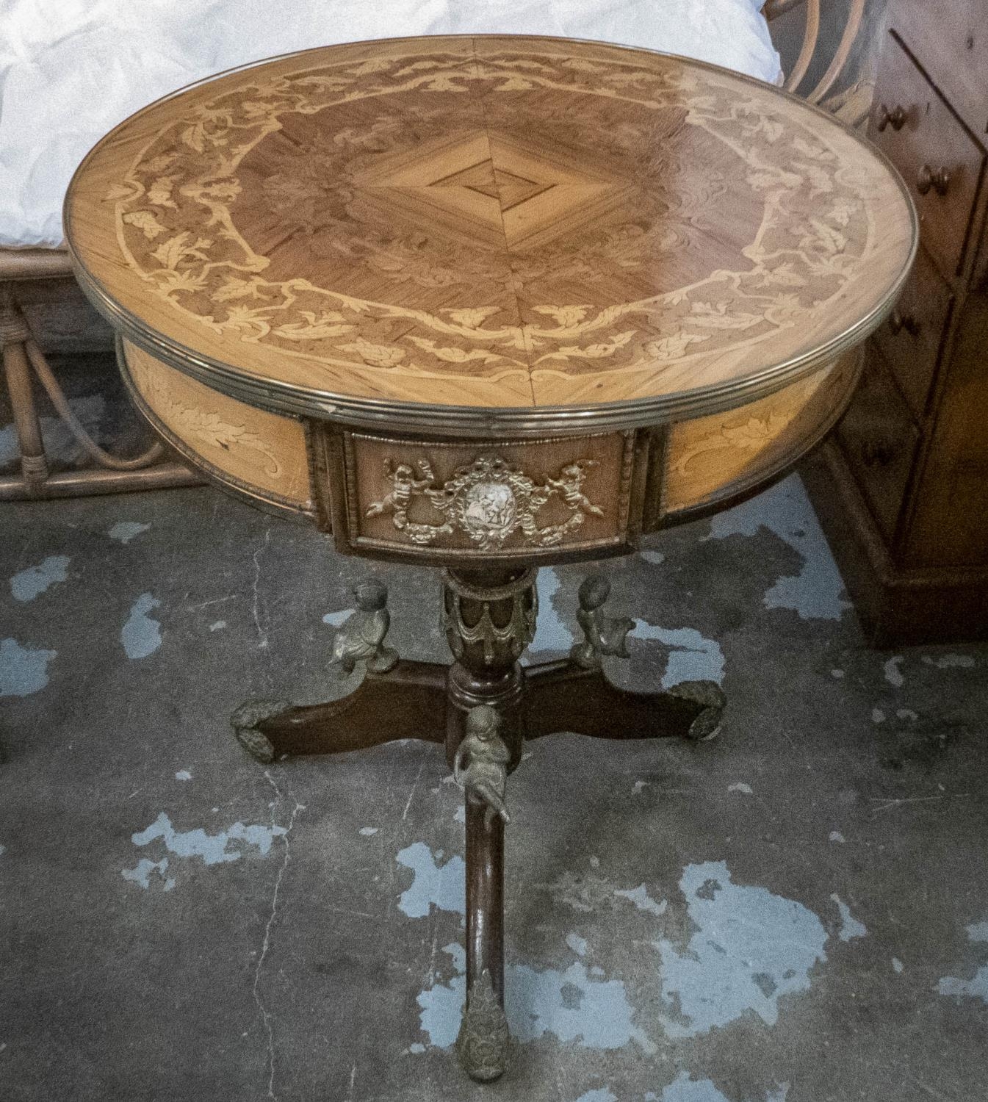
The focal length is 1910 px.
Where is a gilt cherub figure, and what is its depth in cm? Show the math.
Position in the image: (484, 762)
Endpoints: (478, 707), (489, 826)
Apparent size = √((489 - 478)² + (826 - 707)²) = 120 px
Physical size ≈ 13.2 cm
Distance from the camera = focal length × physical size / apparent size = 1910 × 13.2 / 120 = 210.1 cm
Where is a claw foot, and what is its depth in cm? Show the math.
Position in the image: (482, 1033)
Endpoints: (482, 971), (484, 1082)
Apparent size = √((484 - 482)² + (1082 - 971)²) = 111 px
Physical size ≈ 11.8 cm
Distance from the camera = focal length × physical size / apparent size = 1910 × 11.8 / 111 = 203.0 cm
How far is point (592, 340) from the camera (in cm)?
175.0
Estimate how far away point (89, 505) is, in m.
2.856
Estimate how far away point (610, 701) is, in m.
2.348
